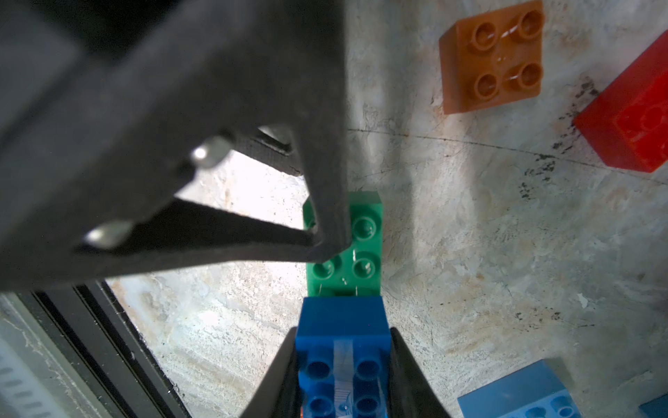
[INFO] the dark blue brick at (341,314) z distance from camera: 84 millimetres
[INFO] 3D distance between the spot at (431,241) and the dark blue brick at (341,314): 76 millimetres
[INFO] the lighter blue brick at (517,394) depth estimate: 152 millimetres
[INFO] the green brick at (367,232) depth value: 90 millimetres
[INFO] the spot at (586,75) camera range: 110 millimetres
